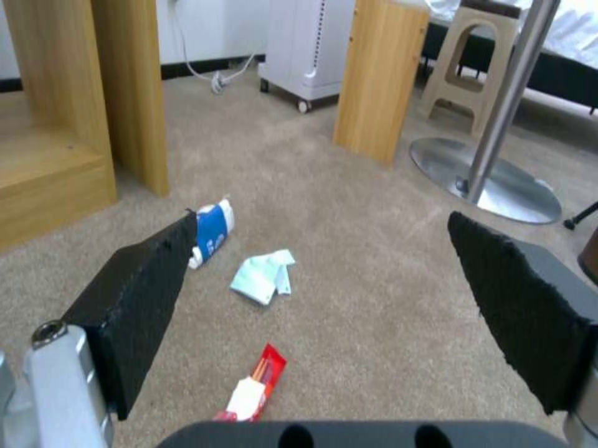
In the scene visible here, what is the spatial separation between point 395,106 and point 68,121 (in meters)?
0.891

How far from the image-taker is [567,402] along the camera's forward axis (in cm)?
7.7

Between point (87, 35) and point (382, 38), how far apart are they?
772 mm

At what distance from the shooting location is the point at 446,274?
0.682 meters

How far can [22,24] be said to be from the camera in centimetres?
65.4

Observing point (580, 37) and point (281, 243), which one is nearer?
point (281, 243)

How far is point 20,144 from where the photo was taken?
0.602m

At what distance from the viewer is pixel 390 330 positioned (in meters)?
0.545

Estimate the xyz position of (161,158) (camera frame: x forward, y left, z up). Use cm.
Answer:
(68.5, 31.2, 10.8)

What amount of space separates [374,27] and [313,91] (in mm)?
391

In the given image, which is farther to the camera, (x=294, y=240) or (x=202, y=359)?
(x=294, y=240)

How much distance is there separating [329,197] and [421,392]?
46.5 centimetres

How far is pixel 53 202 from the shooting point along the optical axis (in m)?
0.570

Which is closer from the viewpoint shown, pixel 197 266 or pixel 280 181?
pixel 197 266

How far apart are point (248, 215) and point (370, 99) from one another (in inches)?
21.53

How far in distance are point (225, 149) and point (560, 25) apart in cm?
181.7

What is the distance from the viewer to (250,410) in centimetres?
38.0

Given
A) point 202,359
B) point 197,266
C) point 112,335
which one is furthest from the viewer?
point 197,266

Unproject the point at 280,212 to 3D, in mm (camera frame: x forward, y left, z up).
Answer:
(755, 47, 18)

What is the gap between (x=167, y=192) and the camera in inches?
28.74

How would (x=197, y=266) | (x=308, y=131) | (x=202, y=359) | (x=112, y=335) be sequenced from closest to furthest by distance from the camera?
(x=112, y=335), (x=202, y=359), (x=197, y=266), (x=308, y=131)

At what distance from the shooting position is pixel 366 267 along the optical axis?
65.7 cm

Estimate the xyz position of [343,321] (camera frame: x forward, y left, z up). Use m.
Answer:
(0.543, -0.080, -0.134)
